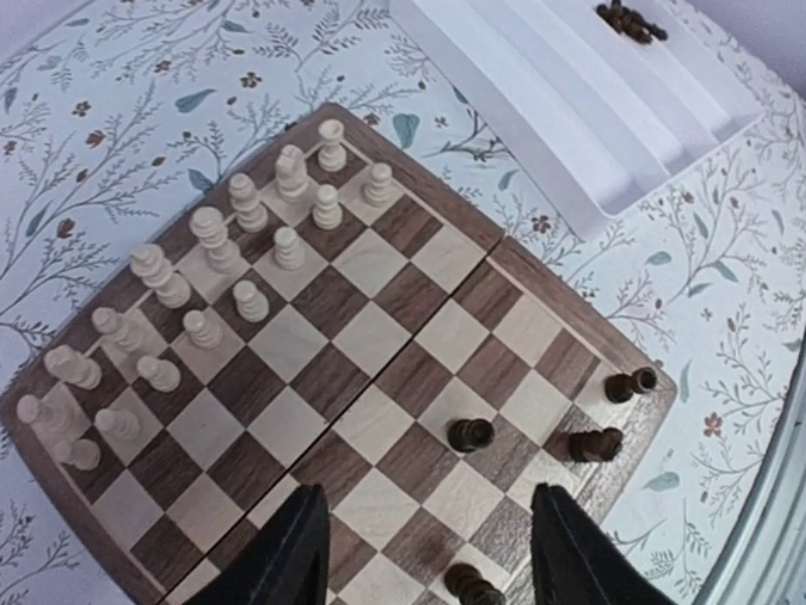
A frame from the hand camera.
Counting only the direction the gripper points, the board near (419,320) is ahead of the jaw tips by 0.148m.
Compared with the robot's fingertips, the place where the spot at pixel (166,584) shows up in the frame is lower.
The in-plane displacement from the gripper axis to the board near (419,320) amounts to 0.006m to the left and 0.045m down.
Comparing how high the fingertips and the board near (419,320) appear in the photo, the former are lower.
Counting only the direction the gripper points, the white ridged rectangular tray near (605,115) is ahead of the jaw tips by 0.288m.
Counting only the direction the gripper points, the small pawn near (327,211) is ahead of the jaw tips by 0.176m.
